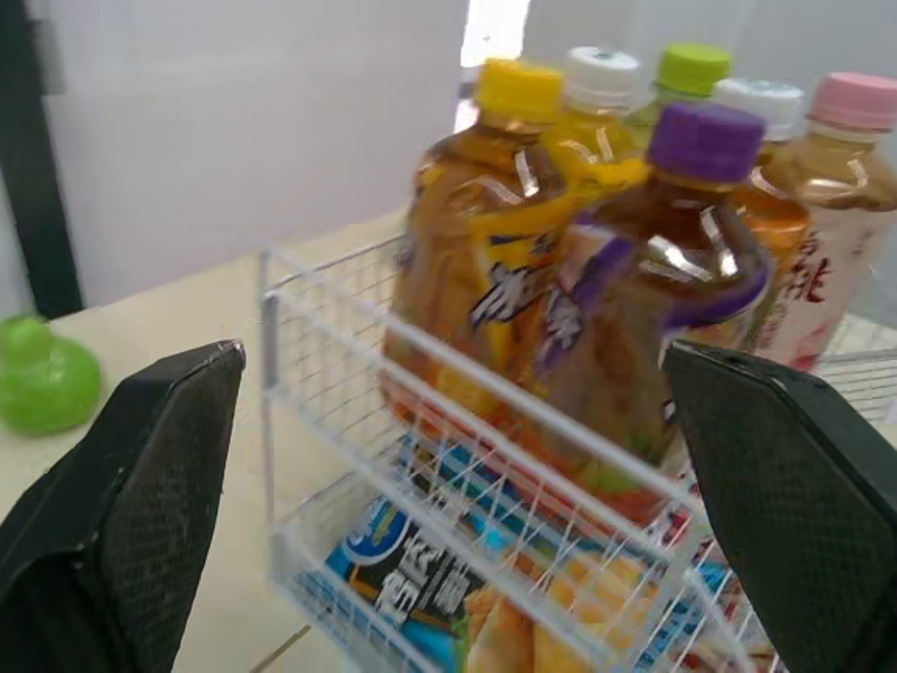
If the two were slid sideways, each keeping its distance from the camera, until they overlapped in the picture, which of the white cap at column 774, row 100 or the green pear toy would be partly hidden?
the green pear toy
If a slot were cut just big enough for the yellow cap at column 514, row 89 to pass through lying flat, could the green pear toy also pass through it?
no
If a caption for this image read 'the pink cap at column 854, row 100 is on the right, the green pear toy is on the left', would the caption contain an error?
no
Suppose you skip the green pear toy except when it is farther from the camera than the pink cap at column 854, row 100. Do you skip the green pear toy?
no
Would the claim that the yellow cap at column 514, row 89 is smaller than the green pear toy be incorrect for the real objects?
no
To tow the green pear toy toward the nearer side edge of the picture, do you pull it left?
yes
